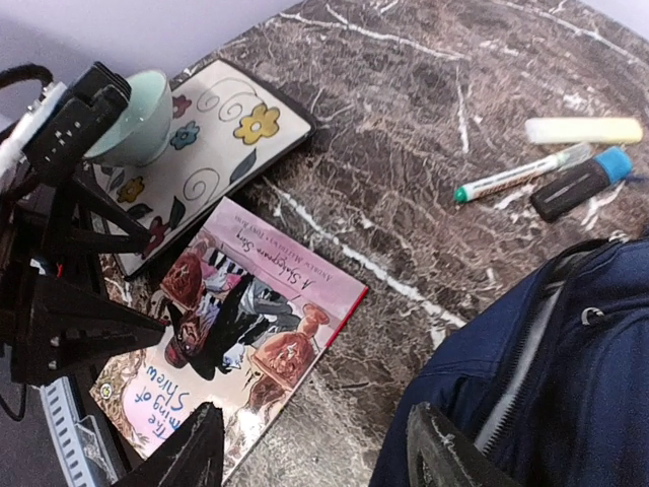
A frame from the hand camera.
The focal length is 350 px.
If a detector's box slid from the yellow marker near 583,131 onto the bare marble near 315,458 by mistake, did it slide left or right?
A. left
B. right
A. left
Which has less clearance from the photo's top edge, the bare marble near 315,458 or the yellow marker near 583,131?
A. the bare marble
B. the yellow marker
B. the yellow marker
Suppose a straight sweep across the picture passes the yellow marker near 583,131 and then the book near 244,336. Does it end on the right or left side?
A. right
B. left
B. left
Which way would a fan aimed from the black-and-blue marker near 583,183 at the book near 244,336 push the air, right or left as seen by the camera?
A. right
B. left
B. left
If the robot shifts sideways to the camera's left, does it go toward or away from the flowered tray near 204,142?
A. away from
B. toward
B. toward
Reading the picture as a north-up map, is the yellow marker near 583,131 further north than the book near 244,336?
A. no
B. yes
B. yes
